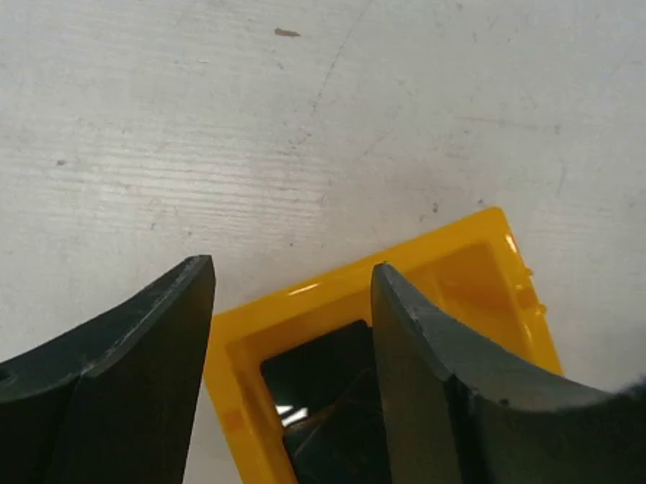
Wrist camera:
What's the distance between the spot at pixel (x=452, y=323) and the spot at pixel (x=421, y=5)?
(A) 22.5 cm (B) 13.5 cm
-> (A)
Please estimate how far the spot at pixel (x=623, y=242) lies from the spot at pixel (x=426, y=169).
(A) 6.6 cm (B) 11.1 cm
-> (B)
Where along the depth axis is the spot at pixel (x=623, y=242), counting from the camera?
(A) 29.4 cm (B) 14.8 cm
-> (A)
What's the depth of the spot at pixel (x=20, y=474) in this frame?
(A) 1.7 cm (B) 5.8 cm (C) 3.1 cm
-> (B)
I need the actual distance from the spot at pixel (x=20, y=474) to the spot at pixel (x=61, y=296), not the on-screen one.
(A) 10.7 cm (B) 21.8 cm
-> (B)
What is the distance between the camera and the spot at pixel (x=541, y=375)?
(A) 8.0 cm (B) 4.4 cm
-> (A)
